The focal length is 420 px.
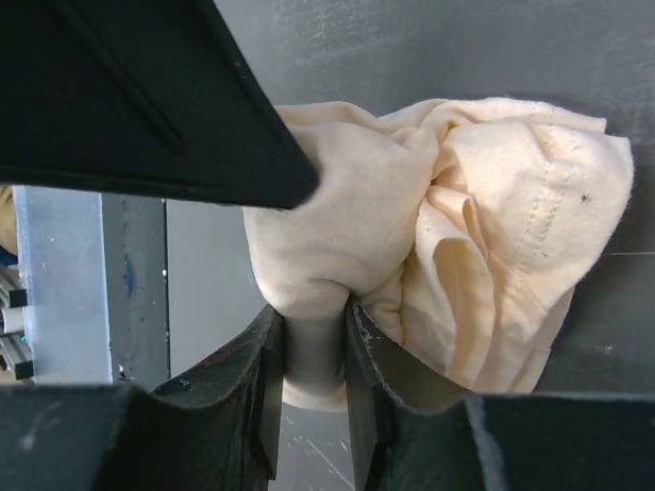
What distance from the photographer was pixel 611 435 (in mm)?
32

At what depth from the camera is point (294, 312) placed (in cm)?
12.3

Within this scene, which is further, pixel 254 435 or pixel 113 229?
pixel 113 229

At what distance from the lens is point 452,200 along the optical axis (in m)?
0.112

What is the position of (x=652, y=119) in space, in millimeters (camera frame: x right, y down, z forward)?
(77, -30, 98)

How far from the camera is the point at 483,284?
111 mm

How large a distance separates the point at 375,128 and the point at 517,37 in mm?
47

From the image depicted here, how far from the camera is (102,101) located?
0.077 m

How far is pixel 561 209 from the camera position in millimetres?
95

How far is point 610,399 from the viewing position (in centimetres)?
3.4

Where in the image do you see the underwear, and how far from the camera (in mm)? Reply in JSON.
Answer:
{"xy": [466, 259], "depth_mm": 111}

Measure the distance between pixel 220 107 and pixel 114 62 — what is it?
2.2 centimetres

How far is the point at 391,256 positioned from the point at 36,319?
698 millimetres

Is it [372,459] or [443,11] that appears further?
[443,11]

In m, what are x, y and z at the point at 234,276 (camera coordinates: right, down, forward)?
(-0.053, 0.018, 0.237)

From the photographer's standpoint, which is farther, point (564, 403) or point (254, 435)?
point (254, 435)

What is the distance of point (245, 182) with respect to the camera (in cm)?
9.8

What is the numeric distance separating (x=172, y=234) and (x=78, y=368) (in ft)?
1.016
